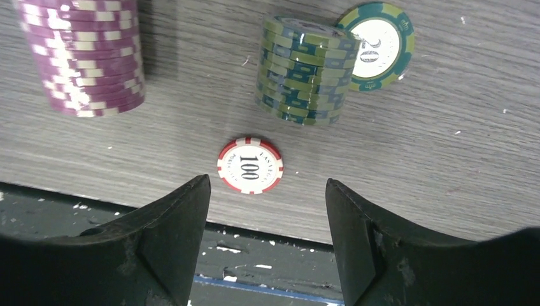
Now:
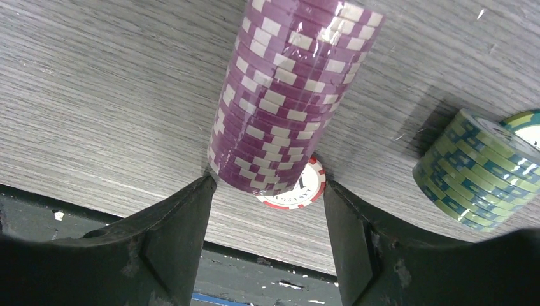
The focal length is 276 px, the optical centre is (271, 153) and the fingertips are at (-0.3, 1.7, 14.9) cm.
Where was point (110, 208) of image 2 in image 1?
[36, 181]
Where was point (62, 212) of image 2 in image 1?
[2, 191]
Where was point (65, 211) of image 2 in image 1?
[3, 190]
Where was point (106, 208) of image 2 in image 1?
[33, 183]
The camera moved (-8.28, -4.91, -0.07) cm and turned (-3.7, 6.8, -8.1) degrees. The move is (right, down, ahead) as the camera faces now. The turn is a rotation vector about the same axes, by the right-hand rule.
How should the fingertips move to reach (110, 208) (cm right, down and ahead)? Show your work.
Same point in image 1: (36, 181)
Lens distortion: small
Corrected for the turn = (36, 181) rotated by (3.7, -6.8, 8.1) degrees = (-27, 126)
Disparity in x = -27 − 110 = -137 px
Pixels from centre = -27 − 271 = -298 px
Depth = (focal length × move right − pixels from centre × move ahead) ÷ disparity = (276 × (-8.28) − (-298) × (-0.07)) ÷ (-137) = (-2285.28 − 20.86) ÷ (-137) = -2306.14 ÷ (-137) = 16.8 cm
Right of the camera = (x − centre x) × depth ÷ focal length = (110 − 271) × 16.8 ÷ 276 = -9.8 cm
Down from the camera = (y − centre y) × depth ÷ focal length = (208 − 153) × 16.8 ÷ 276 = 3.3 cm
Offset = (right, down, depth) − fingertips = (-9.8, 3.3, 16.8) − (-0.3, 1.7, 14.9) = (-9.5, 1.6, 1.9) cm
Between the fingers? no
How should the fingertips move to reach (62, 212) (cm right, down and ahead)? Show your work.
Same point in image 1: (2, 191)
Lens distortion: small
Corrected for the turn = (2, 191) rotated by (3.7, -6.8, 8.1) degrees = (-72, 131)
Disparity in x = -72 − 62 = -134 px
Pixels from centre = -72 − 271 = -343 px
Depth = (focal length × move right − pixels from centre × move ahead) ÷ disparity = (276 × (-8.28) − (-343) × (-0.07)) ÷ (-134) = (-2285.28 − 24.01) ÷ (-134) = -2309.29 ÷ (-134) = 17.2 cm
Right of the camera ≈ -13.2 cm
Down from the camera ≈ 3.7 cm
Offset = (right, down, depth) − fingertips = (-13.2, 3.7, 17.2) − (-0.3, 1.7, 14.9) = (-12.9, 2.0, 2.3) cm
Between the fingers? no
